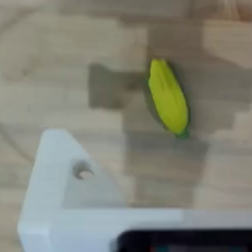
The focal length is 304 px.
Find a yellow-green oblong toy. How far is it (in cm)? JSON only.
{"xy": [168, 98], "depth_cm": 32.2}
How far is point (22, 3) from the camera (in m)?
0.34
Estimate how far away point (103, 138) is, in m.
0.36
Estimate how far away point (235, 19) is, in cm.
34.3
